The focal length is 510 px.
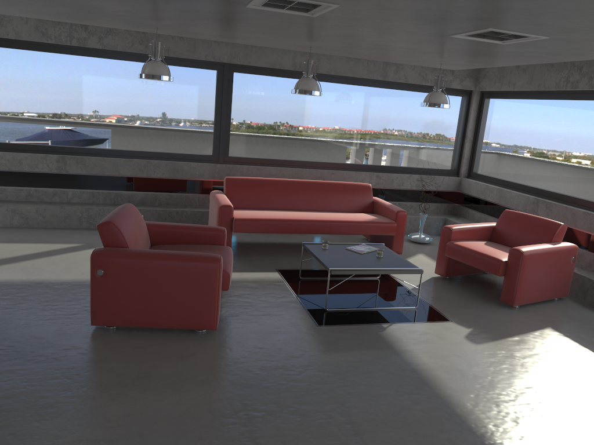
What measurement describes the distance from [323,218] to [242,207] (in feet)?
3.90

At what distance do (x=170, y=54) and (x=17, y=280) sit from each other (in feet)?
12.5

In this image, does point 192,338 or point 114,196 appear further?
point 114,196

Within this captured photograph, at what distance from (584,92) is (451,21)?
3.85 meters

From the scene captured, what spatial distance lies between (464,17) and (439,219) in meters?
5.48

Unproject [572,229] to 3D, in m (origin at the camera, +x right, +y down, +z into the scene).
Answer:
(3.57, 0.09, 6.66)

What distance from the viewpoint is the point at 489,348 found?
454 centimetres

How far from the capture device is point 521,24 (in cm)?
369

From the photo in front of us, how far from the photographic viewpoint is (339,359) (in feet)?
13.4

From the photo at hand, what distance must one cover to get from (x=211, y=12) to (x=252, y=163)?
377cm

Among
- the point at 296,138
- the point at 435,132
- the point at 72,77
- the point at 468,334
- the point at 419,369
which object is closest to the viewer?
the point at 419,369

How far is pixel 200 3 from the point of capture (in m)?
4.02

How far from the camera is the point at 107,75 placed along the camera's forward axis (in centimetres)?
726

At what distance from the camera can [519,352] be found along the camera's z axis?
178 inches

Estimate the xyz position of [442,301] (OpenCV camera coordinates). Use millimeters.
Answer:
(1594, 859, 5622)

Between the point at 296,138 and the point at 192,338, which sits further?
the point at 296,138

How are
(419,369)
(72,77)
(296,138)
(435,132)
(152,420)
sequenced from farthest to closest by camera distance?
(435,132)
(296,138)
(72,77)
(419,369)
(152,420)

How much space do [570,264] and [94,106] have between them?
6.53 meters

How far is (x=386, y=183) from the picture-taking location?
867 centimetres

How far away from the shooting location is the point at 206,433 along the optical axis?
9.97 ft

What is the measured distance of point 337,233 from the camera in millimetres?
6782

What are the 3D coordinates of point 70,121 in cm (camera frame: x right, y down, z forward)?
(-320, -142, 728)

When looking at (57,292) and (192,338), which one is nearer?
(192,338)
